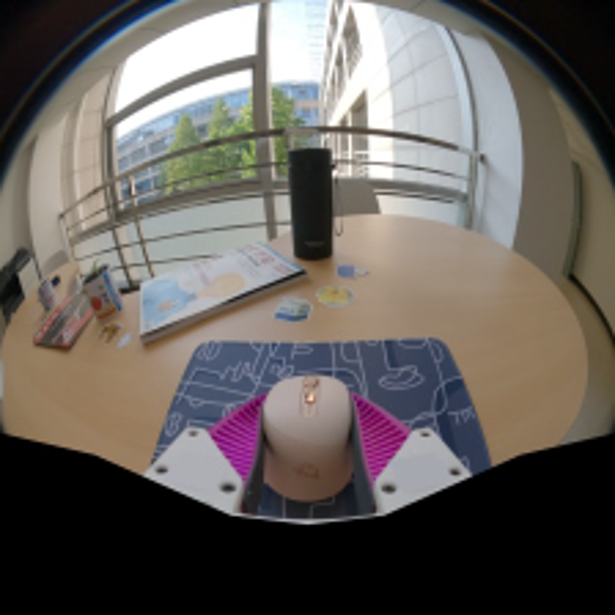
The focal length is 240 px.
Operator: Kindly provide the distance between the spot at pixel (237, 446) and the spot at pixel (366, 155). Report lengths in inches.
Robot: 68.1 inches
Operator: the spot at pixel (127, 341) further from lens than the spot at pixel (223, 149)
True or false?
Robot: false
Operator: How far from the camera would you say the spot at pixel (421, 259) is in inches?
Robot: 17.9 inches
